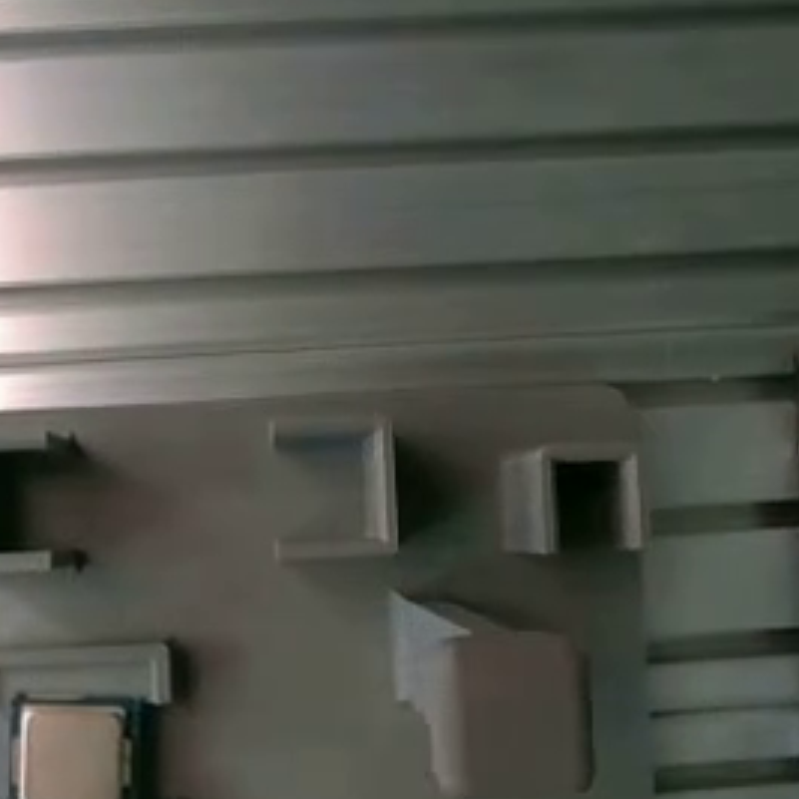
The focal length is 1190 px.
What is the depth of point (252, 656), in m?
0.358
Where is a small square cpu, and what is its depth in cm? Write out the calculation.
Pixel: (73, 746)
Opposite edges: (13, 760), (133, 760)
Span in pixels = 133 − 13 = 120 px
Actual span ≈ 3.5 cm
Distance = focal length × actual span ÷ span in pixels = 1190 × 3.5 ÷ 120 = 34.7 cm
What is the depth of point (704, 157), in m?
0.373
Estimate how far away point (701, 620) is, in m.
0.369
